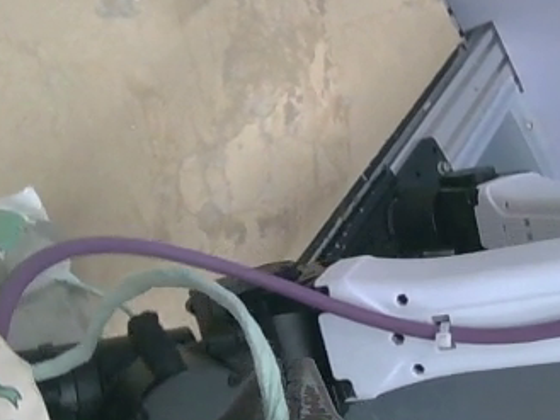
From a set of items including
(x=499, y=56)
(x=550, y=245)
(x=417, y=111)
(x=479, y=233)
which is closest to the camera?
(x=550, y=245)

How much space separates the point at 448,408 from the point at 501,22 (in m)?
0.455

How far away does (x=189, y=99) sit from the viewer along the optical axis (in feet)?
1.715

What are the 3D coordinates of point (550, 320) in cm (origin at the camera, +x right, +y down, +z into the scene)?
(11.7, 4.8, 27.7)

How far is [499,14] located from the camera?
782 millimetres

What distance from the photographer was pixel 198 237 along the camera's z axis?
0.516 m

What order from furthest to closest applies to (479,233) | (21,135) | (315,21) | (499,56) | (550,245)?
(499,56) → (315,21) → (479,233) → (21,135) → (550,245)

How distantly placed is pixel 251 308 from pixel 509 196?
25.7 cm

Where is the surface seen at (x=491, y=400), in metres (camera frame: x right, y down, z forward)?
(0.240, 0.217, 0.725)

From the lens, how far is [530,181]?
0.504 meters

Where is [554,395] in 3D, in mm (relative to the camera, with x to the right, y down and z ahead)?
(353, 238, 815)

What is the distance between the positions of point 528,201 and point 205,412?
319 millimetres

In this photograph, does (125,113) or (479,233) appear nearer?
(125,113)

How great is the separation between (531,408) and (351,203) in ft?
1.255

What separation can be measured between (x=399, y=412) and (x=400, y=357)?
353 mm

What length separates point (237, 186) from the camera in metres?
0.544

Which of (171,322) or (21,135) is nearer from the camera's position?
(21,135)

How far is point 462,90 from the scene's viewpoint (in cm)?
74.9

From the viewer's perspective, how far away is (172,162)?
0.508m

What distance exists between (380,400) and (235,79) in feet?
1.053

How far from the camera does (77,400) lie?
0.271 m

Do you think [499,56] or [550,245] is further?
[499,56]

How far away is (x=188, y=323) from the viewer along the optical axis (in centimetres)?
50.0
